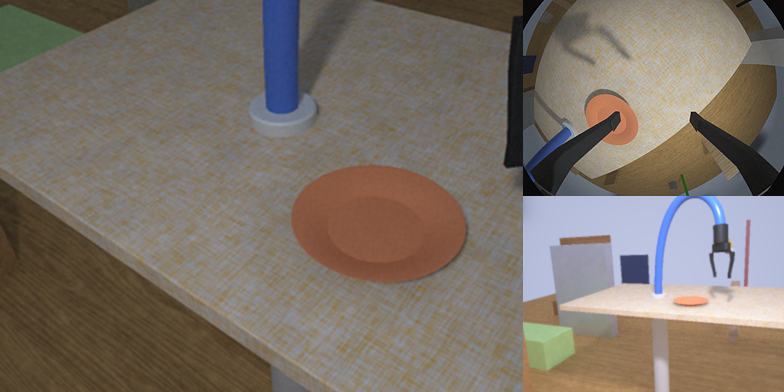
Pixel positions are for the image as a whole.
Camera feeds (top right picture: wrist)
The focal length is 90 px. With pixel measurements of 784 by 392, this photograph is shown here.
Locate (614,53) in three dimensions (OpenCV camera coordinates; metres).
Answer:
(-0.102, -0.117, 0.208)

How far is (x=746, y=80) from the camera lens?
113.5cm

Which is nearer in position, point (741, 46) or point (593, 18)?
point (593, 18)

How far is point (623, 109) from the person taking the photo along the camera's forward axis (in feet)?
0.779

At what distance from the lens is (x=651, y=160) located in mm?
1469

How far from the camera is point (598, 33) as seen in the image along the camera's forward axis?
0.186 m

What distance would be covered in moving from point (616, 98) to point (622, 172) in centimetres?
238.6

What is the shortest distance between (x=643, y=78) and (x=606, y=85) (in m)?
0.105

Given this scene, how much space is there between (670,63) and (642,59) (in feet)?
0.238

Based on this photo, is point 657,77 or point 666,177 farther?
point 666,177

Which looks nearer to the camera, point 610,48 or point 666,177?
point 610,48

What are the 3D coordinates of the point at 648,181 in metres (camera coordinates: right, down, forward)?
(-0.148, 2.323, 1.771)

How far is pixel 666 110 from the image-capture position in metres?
0.254

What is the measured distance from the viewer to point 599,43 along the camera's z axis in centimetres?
19.5

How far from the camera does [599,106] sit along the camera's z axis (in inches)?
9.28

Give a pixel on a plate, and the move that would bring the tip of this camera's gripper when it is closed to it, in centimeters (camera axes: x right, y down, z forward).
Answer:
(604, 110), offset (-14.6, 1.2, 13.3)

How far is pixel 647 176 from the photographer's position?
1.664 meters

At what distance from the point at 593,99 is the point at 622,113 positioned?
3.73 inches
